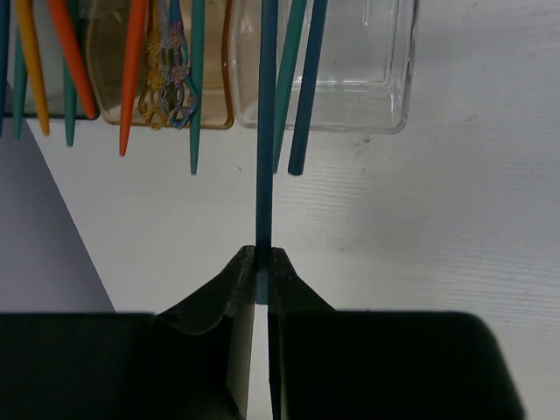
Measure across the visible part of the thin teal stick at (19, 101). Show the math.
Physical size ~ 5.4 cm
Opposite edges: (18, 139), (21, 46)
Size in pixels = sqrt((21 - 18)**2 + (139 - 46)**2) = 93 px
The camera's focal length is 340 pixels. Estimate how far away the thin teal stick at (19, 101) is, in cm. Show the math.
Depth = focal length * physical size / size in pixels = 340 * 5.4 / 93 = 19.7 cm
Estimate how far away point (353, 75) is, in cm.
20.5
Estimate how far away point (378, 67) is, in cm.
19.9
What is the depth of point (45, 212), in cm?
34.1
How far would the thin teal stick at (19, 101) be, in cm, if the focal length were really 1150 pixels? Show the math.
Depth = focal length * physical size / size in pixels = 1150 * 5.4 / 93 = 66.8 cm
